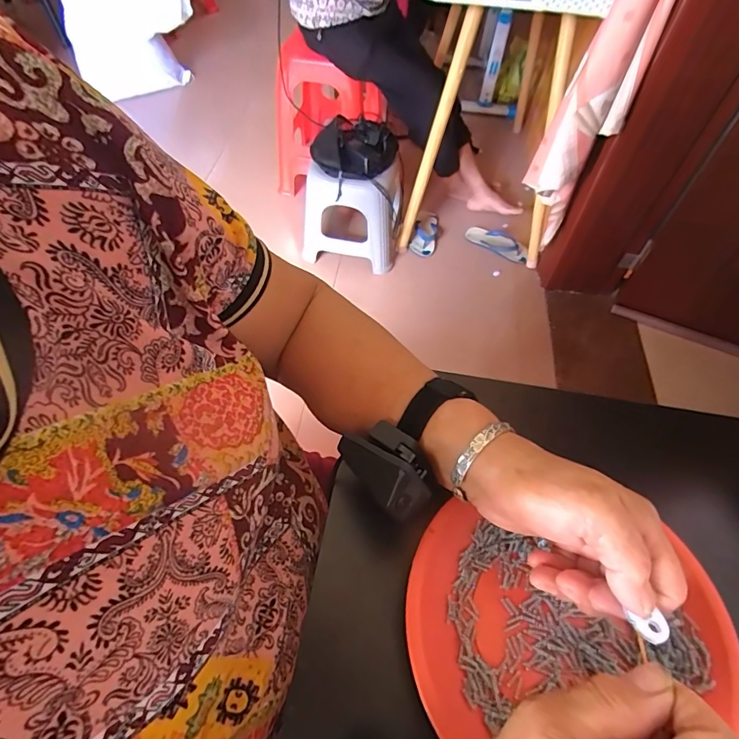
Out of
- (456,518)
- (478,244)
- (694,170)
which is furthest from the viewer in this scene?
(478,244)

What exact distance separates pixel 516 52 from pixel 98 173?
8.500 feet

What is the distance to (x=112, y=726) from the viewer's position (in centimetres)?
18.1

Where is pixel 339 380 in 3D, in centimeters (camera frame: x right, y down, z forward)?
(-2.2, 0.8, 32.9)

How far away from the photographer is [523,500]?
0.23 metres

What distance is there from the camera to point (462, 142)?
159.2cm

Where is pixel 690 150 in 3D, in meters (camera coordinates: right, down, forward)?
(0.784, -0.534, 1.087)

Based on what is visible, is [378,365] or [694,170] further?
[694,170]

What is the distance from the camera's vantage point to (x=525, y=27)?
202.7cm

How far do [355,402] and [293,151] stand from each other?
1.59 m

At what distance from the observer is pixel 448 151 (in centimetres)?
160.8

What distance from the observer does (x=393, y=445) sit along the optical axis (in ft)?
0.91

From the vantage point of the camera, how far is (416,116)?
1.39 metres

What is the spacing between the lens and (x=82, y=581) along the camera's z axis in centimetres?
18.3

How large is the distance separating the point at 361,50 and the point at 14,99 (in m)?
1.39

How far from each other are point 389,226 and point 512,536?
1.22 meters

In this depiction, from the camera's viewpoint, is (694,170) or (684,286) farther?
(684,286)

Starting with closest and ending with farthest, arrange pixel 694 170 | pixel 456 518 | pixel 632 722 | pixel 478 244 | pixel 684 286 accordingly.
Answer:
pixel 632 722 → pixel 456 518 → pixel 694 170 → pixel 684 286 → pixel 478 244

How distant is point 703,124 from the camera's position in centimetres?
105.0

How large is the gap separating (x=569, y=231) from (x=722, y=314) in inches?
19.64

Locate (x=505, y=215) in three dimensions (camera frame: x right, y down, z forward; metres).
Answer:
(0.514, -0.582, 1.687)

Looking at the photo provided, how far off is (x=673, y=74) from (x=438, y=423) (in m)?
1.17
